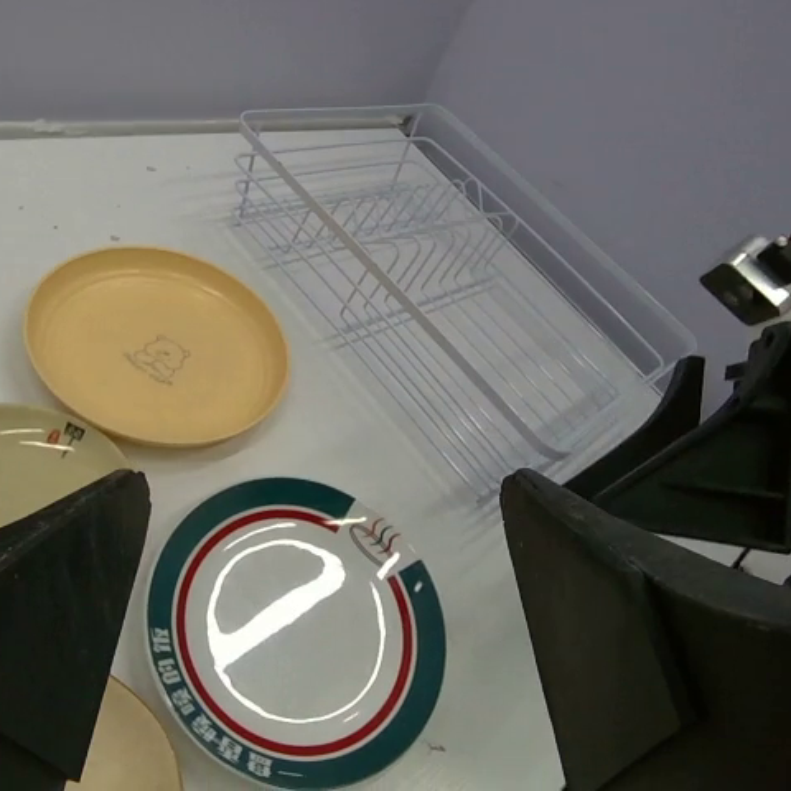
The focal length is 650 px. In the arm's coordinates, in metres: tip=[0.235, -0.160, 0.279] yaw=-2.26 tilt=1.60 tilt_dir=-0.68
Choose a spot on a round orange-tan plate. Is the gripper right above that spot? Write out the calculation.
Round orange-tan plate: at (131, 753)
Where the gripper would land: (149, 741)
Gap right in the image: about -0.007 m
Gap up in the image: about -0.004 m
Image right, in the arm's axes = (cos(yaw), sin(yaw)) = (cos(-2.26), sin(-2.26)) = (-0.636, -0.772)
Image up, in the arm's axes = (-sin(yaw), cos(yaw)) = (0.772, -0.636)
Move = gap right * image right + gap up * image up = -0.007 * (-0.636, -0.772) + (-0.004) * (0.772, -0.636) = (0.001, 0.008) m
New position = tip + move = (0.235, -0.160) + (0.001, 0.008) = (0.236, -0.152) m
Length of the move = sqrt(0.001^2 + 0.008^2) = 0.008 m
Lined up (within 0.02 m)? 0.008 < 0.02, so yes
